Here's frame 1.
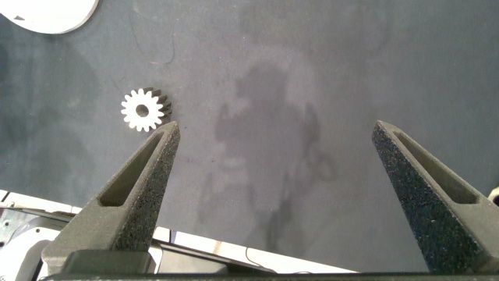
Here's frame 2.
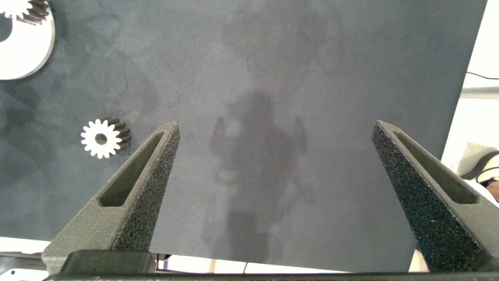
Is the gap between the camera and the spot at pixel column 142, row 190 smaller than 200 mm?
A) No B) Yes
B) Yes
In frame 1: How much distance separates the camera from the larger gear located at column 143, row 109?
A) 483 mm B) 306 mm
B) 306 mm
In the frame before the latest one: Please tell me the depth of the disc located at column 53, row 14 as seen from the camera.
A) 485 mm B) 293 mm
B) 293 mm
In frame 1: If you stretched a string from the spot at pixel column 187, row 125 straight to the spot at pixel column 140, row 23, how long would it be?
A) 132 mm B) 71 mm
A) 132 mm
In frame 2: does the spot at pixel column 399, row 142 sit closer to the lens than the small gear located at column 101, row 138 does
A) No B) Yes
B) Yes
